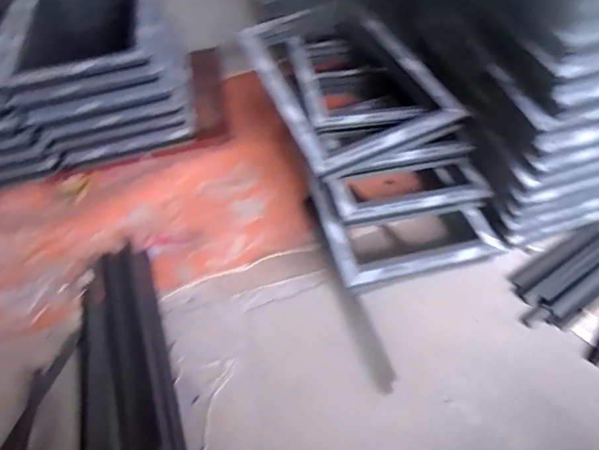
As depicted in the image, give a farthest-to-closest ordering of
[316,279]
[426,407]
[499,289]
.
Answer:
[316,279] > [499,289] > [426,407]

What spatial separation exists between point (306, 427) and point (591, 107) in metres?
1.207

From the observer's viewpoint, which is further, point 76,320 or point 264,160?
point 264,160

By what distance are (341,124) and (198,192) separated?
0.773 m

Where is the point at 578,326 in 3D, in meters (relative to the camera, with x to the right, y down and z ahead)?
(0.923, 0.335, 1.467)

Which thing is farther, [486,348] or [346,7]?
[346,7]

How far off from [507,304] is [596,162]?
53.9cm

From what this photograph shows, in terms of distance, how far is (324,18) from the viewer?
1.934 metres

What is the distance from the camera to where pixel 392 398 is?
140.0 cm

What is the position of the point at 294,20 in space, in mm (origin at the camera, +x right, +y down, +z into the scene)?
(-16, -890, 2007)

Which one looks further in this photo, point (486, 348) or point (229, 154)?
point (229, 154)

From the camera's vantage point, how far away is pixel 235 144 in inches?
86.61

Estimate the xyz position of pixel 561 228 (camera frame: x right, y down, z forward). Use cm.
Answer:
(95.9, 1.5, 160.7)

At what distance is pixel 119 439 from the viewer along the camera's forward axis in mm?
1502

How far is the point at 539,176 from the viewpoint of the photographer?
1.286m

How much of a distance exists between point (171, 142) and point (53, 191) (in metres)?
0.560

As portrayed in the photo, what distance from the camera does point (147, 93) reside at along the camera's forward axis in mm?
1889

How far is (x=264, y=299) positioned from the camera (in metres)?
1.710

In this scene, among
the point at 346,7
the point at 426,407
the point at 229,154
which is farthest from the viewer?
the point at 229,154

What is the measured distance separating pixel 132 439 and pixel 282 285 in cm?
63.8

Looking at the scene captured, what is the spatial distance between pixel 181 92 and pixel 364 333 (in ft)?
3.904

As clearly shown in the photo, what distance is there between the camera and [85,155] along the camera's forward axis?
207.7 centimetres

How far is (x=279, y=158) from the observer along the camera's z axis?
2163 millimetres
